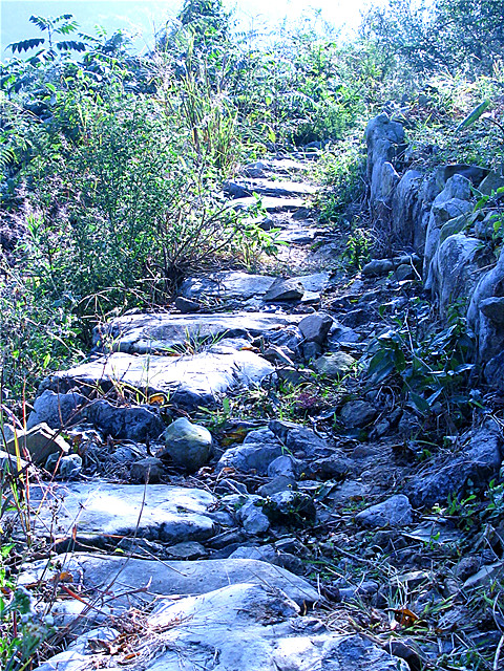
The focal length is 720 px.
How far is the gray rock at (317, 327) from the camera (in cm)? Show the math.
Endpoints: (298, 326), (331, 326)
Real size ≈ 18.9 cm
Size in pixels = 331 - 298 = 33 px
Distance from the camera = focal length · real size / size in pixels = 720 · 18.9 / 33 = 412.4 cm
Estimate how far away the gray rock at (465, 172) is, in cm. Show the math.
Endpoints: (436, 174), (486, 175)
Real size ≈ 29.0 cm
Size in pixels = √((486 - 436)² + (175 - 174)²) = 50 px
Distance from the camera = focal length · real size / size in pixels = 720 · 29.0 / 50 = 417.6 cm
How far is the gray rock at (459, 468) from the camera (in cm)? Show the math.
Endpoints: (412, 506), (499, 440)
Real size ≈ 37.1 cm
Size in pixels = √((499 - 412)² + (506 - 440)²) = 109 px
Distance from the camera = focal length · real size / size in pixels = 720 · 37.1 / 109 = 245.1 cm
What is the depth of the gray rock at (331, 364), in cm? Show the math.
Endpoints: (315, 370), (355, 360)
Real size ≈ 21.6 cm
Size in pixels = √((355 - 315)² + (370 - 360)²) = 41 px
Distance from the camera = focal length · real size / size in pixels = 720 · 21.6 / 41 = 379.3 cm
